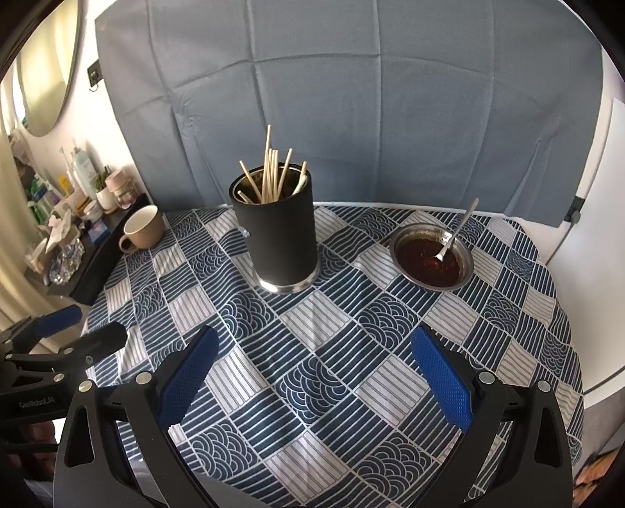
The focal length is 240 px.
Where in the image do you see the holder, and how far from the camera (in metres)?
(279, 234), 0.293 metres

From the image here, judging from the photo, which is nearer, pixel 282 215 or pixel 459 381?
pixel 459 381

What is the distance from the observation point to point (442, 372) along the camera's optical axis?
0.259 ft

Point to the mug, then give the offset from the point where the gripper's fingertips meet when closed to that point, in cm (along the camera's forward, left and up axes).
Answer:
[143, 228], offset (29.1, 36.5, 10.5)

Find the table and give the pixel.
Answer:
(547, 313)

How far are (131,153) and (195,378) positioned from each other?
62.3cm

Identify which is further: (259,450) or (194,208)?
(194,208)

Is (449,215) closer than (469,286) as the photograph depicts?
No

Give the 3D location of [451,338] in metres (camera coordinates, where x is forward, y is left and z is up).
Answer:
(0.291, -0.200, -0.112)

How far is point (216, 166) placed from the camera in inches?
18.00

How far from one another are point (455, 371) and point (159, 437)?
10.1 cm

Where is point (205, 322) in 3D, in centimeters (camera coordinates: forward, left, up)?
(34.3, 16.9, -9.7)

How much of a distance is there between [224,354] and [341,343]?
16.5 cm

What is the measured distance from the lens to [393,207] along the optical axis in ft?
1.603

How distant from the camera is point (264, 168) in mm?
319

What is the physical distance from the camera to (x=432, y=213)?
46.3 cm

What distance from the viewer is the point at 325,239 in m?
0.443

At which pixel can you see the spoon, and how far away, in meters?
(454, 234), 0.367 meters

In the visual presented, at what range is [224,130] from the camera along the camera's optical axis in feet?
1.292

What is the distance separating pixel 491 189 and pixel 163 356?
70.1 centimetres

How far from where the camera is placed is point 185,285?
1.289 ft
